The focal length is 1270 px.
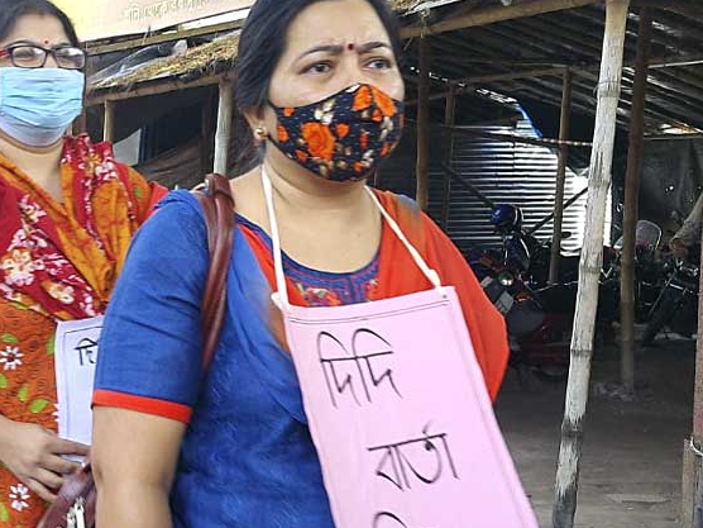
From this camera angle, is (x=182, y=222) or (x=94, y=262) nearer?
(x=182, y=222)

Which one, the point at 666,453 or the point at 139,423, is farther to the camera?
the point at 666,453

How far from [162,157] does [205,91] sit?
1026 mm

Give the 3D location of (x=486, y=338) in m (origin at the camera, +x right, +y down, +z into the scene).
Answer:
(0.20, 0.11, 1.90)

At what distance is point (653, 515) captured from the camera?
637 cm

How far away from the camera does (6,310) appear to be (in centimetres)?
243

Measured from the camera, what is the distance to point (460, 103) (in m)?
13.5

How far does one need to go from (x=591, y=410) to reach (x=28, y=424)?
7.24 metres

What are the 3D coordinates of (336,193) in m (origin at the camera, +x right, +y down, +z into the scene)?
(-0.02, -0.10, 1.87)

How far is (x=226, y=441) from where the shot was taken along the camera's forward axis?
1.70 metres

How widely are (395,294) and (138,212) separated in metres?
1.04

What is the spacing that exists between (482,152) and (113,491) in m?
12.8

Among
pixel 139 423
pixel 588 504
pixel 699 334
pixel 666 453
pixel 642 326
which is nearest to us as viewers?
pixel 139 423

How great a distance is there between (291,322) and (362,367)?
0.38 ft

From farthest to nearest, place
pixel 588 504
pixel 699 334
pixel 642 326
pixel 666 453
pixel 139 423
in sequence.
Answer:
1. pixel 642 326
2. pixel 666 453
3. pixel 588 504
4. pixel 699 334
5. pixel 139 423

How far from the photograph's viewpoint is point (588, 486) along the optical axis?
7012mm

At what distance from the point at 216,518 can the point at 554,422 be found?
7.32 meters

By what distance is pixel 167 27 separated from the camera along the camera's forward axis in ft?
33.1

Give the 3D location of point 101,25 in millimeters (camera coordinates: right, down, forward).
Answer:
(-2249, -2146, 11330)

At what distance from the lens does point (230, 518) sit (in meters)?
1.70

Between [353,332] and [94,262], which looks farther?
[94,262]

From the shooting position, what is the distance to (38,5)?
2.69 meters

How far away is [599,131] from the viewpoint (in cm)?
521
